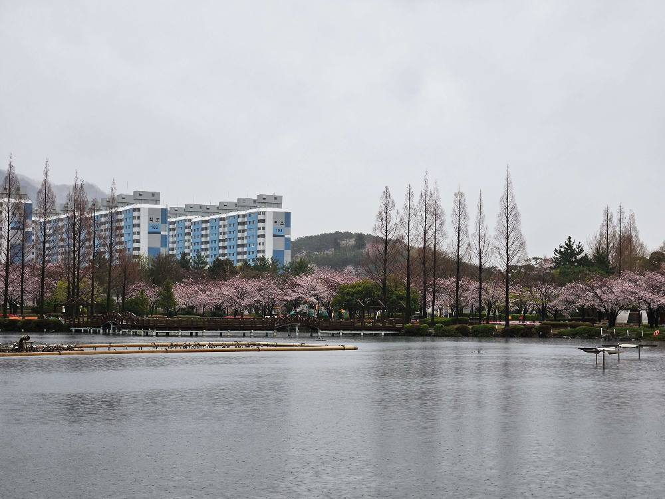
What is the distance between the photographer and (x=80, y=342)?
5572 cm

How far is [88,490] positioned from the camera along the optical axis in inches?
464

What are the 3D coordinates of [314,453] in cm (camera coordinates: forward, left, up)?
(1478, 33, -384)

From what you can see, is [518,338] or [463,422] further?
[518,338]

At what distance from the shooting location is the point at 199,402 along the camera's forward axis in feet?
72.0

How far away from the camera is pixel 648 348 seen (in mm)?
50000

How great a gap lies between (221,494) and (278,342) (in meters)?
45.7

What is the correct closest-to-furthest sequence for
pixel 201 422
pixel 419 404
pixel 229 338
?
pixel 201 422
pixel 419 404
pixel 229 338

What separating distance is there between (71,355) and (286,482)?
32018mm

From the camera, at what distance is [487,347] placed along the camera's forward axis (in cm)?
5394

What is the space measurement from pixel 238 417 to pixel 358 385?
27.9 ft

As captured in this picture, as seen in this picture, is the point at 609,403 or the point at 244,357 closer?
the point at 609,403

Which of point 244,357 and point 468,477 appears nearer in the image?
point 468,477

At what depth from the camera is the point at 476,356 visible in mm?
43500

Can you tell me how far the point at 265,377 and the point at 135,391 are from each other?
630 cm

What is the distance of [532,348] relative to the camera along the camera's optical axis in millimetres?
52969

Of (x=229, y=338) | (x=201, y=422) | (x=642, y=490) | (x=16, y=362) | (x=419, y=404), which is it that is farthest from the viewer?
(x=229, y=338)

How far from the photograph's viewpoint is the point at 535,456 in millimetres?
14469

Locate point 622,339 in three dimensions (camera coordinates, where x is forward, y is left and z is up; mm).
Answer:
(61031, -22502, -7001)

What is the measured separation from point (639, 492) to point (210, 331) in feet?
228

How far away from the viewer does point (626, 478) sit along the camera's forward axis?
12.7 m

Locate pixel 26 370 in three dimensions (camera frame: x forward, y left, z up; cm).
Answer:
(3212, 1250, -494)

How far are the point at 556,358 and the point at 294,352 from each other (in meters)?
14.8
